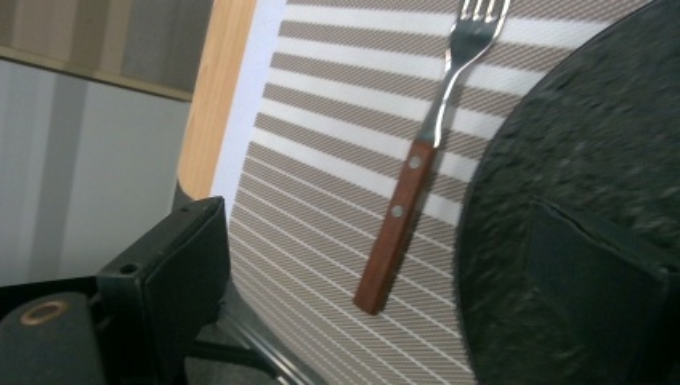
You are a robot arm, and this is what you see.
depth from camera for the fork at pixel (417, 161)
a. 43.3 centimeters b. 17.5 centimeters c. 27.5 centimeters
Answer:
b.
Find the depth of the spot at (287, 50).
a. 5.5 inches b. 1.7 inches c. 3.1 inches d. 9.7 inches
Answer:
d.
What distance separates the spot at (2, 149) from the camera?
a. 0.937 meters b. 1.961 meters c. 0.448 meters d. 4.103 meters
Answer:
a.
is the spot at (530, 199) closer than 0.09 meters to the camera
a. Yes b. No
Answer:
b.
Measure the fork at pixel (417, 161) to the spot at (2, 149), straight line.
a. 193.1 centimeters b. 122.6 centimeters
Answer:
b.
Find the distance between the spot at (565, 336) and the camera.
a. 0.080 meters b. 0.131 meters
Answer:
b.
